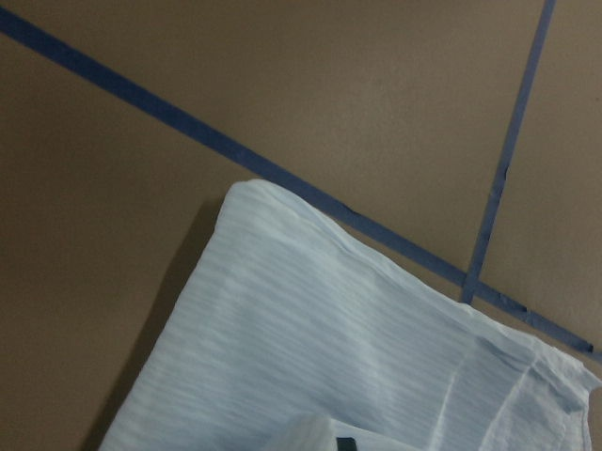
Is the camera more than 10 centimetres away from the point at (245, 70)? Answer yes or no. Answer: yes
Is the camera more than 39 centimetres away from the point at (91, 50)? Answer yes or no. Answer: no
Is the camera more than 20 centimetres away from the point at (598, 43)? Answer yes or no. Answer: yes
